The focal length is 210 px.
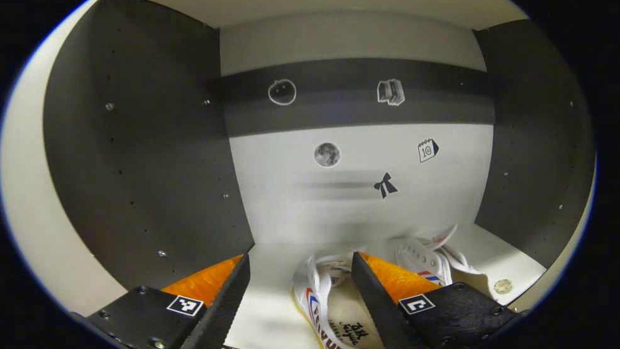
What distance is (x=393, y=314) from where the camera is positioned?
2.49 inches

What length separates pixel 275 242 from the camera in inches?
14.53

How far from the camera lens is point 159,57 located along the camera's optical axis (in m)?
0.129

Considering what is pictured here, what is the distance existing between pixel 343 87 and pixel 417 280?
273 millimetres

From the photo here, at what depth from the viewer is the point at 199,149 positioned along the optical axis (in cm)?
22.4

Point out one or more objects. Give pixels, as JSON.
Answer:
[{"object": "small round disc", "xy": [503, 285]}, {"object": "shoe cabinet", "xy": [130, 150]}]

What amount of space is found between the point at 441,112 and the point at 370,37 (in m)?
0.174

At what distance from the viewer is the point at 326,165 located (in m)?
0.305

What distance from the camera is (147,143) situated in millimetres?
137

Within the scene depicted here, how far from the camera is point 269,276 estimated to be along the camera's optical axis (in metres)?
0.265

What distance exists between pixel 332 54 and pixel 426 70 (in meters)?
0.151

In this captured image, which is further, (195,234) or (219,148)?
(219,148)

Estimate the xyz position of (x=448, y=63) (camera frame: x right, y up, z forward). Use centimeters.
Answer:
(23.3, 20.9, 22.7)

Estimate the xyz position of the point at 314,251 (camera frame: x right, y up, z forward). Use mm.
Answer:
(8, -161, 346)

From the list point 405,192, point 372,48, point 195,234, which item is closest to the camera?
point 195,234

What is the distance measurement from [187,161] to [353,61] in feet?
0.882

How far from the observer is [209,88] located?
9.41 inches

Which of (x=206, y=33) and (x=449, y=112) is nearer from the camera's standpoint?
(x=206, y=33)
